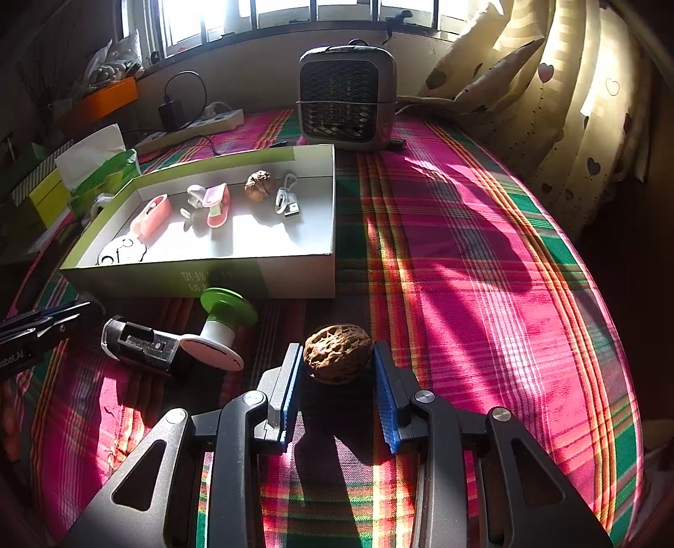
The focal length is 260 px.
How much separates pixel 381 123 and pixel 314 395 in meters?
0.263

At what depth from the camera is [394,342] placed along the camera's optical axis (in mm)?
131

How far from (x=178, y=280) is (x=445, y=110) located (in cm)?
52.3

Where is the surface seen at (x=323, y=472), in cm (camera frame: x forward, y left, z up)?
(9.1, 0.5, -8.2)

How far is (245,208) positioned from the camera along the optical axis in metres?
0.209

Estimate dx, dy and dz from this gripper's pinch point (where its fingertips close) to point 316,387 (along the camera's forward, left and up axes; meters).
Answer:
(-0.012, 0.010, -0.014)

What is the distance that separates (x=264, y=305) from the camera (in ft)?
0.488

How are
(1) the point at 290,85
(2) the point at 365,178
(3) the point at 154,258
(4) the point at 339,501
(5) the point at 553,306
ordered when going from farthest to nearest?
1. (1) the point at 290,85
2. (2) the point at 365,178
3. (3) the point at 154,258
4. (5) the point at 553,306
5. (4) the point at 339,501

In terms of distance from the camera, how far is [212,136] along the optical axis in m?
0.379

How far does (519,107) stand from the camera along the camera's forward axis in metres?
0.409

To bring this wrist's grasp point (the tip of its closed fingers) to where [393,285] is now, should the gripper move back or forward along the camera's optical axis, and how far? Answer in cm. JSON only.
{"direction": "forward", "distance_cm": 2.6}

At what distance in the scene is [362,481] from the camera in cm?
8.8

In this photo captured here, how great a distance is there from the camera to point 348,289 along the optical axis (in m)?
0.154

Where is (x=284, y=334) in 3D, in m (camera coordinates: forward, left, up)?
(0.136, 0.027, -0.028)

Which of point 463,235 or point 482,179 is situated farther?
point 482,179

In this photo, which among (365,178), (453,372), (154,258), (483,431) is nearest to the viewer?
(483,431)

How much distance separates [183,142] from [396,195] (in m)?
0.436

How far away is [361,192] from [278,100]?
0.468 metres

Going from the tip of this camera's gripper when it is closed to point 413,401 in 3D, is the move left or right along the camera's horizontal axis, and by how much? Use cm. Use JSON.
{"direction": "right", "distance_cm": 2.4}

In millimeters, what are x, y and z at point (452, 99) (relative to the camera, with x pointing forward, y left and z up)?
(394, -241, 377)

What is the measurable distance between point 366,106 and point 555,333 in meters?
0.268

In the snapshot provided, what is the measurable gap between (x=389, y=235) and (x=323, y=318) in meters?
0.082

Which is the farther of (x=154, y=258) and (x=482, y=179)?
(x=482, y=179)

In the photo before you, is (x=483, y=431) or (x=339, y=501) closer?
(x=483, y=431)

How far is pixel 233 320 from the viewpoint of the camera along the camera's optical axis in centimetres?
11.8

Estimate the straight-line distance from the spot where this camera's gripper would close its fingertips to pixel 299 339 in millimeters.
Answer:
21

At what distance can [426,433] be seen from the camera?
0.209ft
